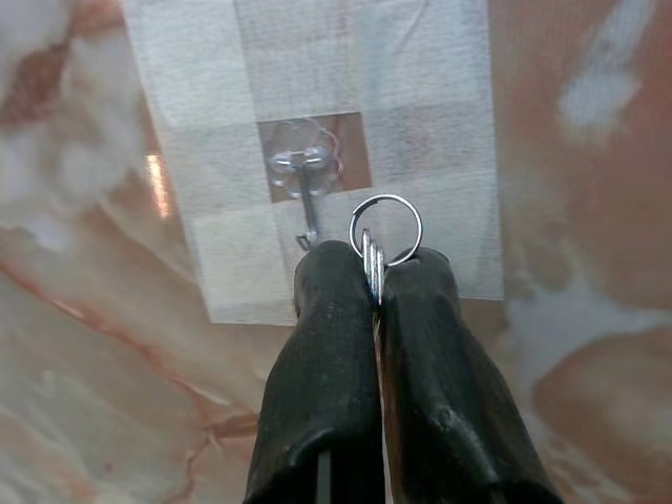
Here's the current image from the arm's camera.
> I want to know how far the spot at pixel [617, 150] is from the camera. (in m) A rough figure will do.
Maybe 0.10 m.
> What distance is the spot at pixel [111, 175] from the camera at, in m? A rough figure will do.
Roughly 0.13 m from the viewpoint.
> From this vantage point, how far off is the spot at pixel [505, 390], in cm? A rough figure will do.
The camera is 6 cm from the spot at pixel [505, 390].
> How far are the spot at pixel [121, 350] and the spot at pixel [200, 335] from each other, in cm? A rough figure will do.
About 4 cm apart.
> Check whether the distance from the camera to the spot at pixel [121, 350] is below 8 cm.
No
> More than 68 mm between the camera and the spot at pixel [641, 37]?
Yes
